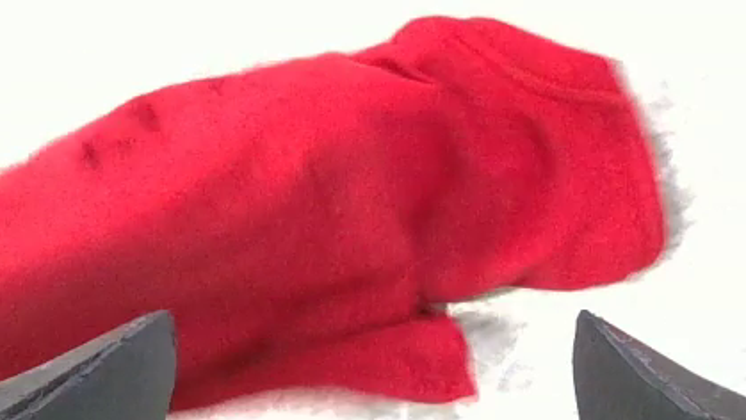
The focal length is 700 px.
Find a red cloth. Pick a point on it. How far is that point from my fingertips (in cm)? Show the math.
Where the fingertips would meet: at (370, 336), depth ≈ 14.9 cm
Red cloth: at (296, 207), depth ≈ 26.9 cm
Ahead = object depth - fingertip depth = 26.9 - 14.9 = 12.0 cm
Right of the fingertips ≈ -3.3 cm
Down from the fingertips ≈ -3.5 cm
Total distance = sqrt(ahead^2 + right^2 + down^2) = sqrt(12.0^2 + (-3.3)^2 + (-3.5)^2) = 12.9 cm
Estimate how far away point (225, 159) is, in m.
0.261
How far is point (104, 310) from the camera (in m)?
0.256
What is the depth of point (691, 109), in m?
0.305
